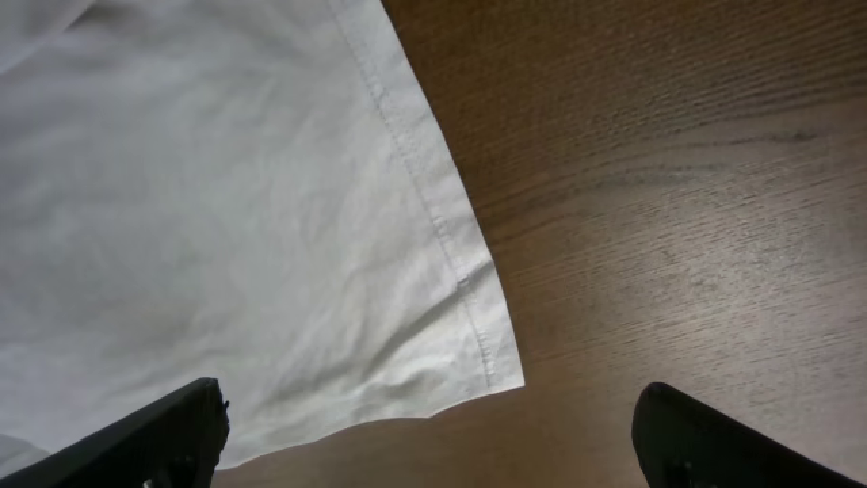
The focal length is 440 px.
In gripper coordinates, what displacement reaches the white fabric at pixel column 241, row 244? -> Left by 0.096 meters, down by 0.022 meters and forward by 0.129 meters.
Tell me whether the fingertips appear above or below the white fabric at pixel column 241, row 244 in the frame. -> Below.
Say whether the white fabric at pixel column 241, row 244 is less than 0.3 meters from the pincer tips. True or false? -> True.
